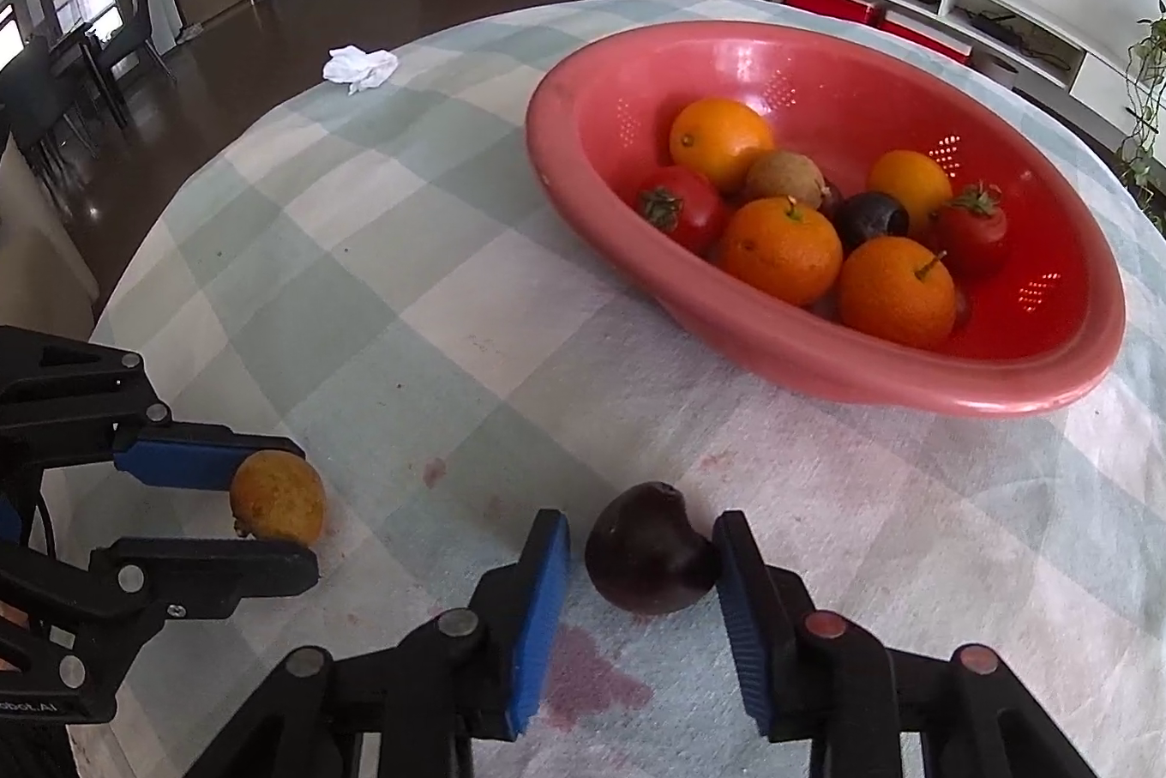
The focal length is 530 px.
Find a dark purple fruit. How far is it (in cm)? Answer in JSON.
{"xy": [650, 557], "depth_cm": 10.7}
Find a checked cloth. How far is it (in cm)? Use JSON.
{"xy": [380, 279], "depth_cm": 17.5}
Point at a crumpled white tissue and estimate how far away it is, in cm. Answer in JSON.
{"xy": [360, 66], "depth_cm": 24.8}
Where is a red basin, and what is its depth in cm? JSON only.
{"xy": [808, 364], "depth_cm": 8.8}
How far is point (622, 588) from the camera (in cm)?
10.9
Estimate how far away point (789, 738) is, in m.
0.065
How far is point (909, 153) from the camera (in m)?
0.174
